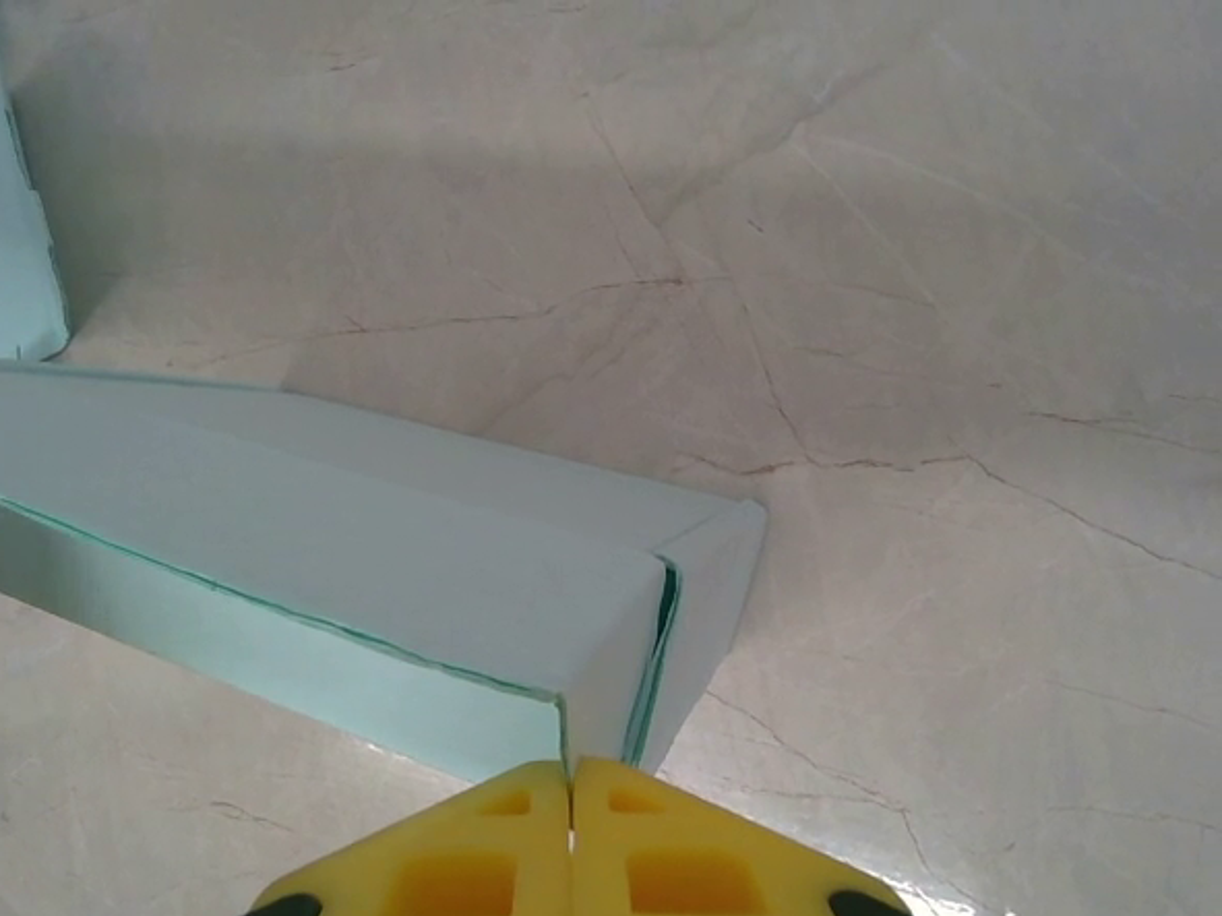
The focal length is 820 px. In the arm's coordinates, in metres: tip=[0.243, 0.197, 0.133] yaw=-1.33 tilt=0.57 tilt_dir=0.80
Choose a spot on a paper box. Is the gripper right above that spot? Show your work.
Paper box: at (476, 604)
Where the gripper would land: (715, 647)
Error right in the picture ~ -0.012 m
Error up in the picture ~ 0.023 m
Picture right, in the arm's axes = (cos(yaw), sin(yaw)) = (cos(-1.33), sin(-1.33)) = (0.238, -0.971)
Picture up, in the arm's axes = (-sin(yaw), cos(yaw)) = (0.971, 0.238)
Move = error right * picture right + error up * picture up = -0.012 * (0.238, -0.971) + 0.023 * (0.971, 0.238) = (0.019, 0.017) m
Goal = tip + move = (0.243, 0.197) + (0.019, 0.017) = (0.262, 0.214) m
Distance to move = sqrt(0.019**2 + 0.017**2) = 0.025 m
Lined up (within 0.02 m)? 0.025 >= 0.02, so no
